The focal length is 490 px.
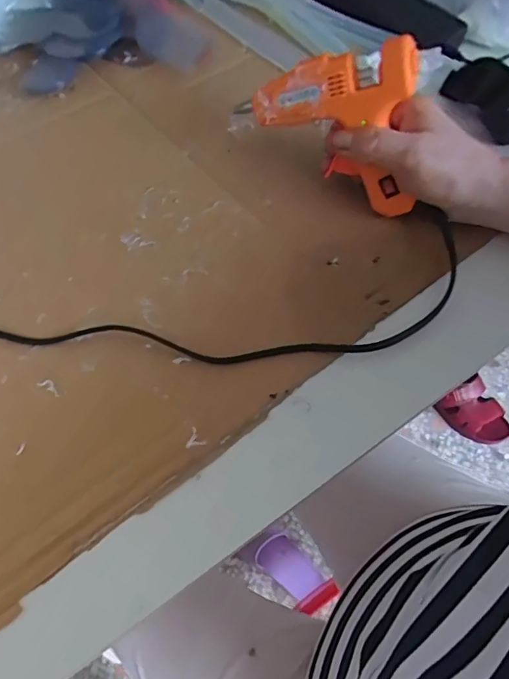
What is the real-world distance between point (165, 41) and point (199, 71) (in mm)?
54

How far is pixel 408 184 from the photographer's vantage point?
0.350 m

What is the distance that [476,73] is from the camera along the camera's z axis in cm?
45.7

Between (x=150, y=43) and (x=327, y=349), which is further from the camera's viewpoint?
(x=150, y=43)

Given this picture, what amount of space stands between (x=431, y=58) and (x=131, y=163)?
28.3cm

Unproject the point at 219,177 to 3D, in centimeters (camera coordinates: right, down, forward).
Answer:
(-3.1, -13.6, 41.7)

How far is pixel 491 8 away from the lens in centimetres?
49.3

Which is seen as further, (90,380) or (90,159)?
(90,159)

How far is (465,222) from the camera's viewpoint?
0.375 m

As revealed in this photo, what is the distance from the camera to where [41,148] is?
1.420 feet

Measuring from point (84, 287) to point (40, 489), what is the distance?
14.1 cm

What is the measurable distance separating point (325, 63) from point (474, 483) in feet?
1.314

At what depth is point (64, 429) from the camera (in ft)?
0.945

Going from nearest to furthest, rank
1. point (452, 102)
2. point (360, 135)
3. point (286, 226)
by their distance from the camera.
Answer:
point (360, 135)
point (286, 226)
point (452, 102)

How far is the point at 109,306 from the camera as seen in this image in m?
0.331

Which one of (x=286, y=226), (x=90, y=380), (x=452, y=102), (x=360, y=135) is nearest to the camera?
(x=90, y=380)

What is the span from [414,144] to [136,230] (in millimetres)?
203

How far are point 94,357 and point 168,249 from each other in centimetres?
10.1

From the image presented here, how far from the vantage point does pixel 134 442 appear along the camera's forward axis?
0.288m

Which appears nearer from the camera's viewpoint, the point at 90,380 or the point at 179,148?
the point at 90,380

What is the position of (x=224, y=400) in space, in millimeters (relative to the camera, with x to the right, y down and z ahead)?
(-19, 38, 302)

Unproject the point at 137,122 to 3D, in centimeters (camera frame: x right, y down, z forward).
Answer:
(-10.8, -20.0, 45.1)

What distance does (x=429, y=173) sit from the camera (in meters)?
0.333
